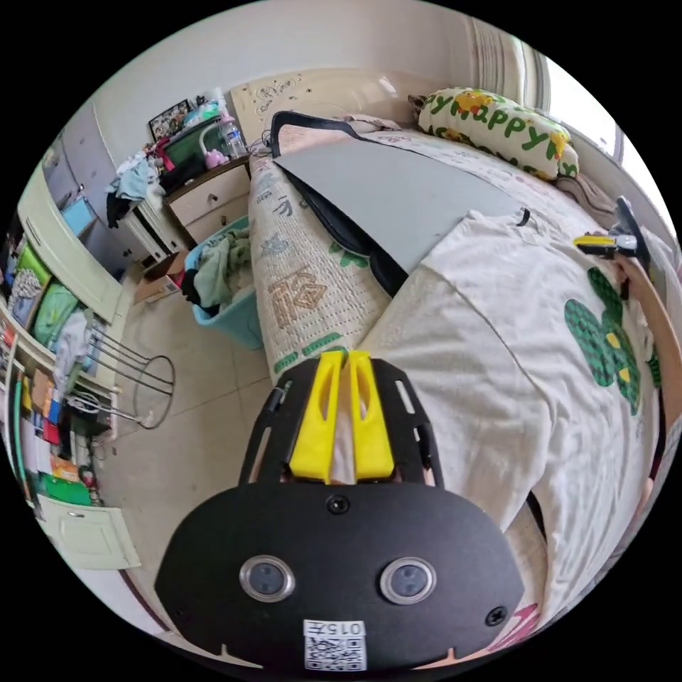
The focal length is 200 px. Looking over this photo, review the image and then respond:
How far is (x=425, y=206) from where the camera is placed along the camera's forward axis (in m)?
0.244

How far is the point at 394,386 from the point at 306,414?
43mm

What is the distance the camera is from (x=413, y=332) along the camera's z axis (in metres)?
0.154

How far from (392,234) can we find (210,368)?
0.788 metres

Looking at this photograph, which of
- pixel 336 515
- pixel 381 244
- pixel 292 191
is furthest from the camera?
pixel 292 191

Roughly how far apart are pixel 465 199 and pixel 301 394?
40.3 cm

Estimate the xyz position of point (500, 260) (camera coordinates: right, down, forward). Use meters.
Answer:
(0.178, -0.102, 0.173)

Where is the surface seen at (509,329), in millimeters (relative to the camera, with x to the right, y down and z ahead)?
(143, -17, 137)

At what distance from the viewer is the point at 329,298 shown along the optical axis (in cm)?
20.1

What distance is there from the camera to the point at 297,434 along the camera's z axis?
0.236 ft

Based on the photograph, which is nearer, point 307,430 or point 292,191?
point 307,430

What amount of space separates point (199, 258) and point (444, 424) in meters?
0.917

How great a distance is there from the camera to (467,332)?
140 mm

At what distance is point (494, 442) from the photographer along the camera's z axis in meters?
0.108

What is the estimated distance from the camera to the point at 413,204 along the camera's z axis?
0.247 meters

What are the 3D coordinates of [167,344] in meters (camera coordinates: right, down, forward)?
(-0.921, -0.027, 0.796)

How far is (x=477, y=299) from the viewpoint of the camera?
15.3 cm

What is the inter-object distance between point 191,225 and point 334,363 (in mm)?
1324

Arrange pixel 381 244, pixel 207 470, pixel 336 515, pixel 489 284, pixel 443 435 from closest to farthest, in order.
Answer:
pixel 336 515
pixel 443 435
pixel 489 284
pixel 381 244
pixel 207 470

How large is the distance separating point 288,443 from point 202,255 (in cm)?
72.2

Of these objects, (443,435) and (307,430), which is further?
(443,435)

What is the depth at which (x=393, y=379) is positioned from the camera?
9.7 cm

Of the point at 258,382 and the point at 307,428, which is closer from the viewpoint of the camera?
the point at 307,428
